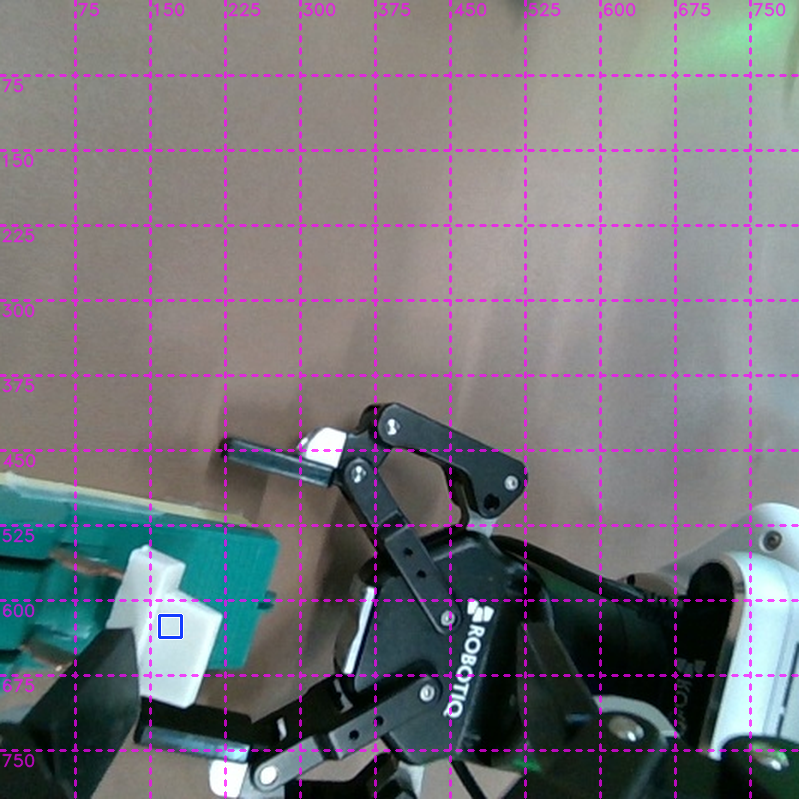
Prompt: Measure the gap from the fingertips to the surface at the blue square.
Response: 40 millimeters

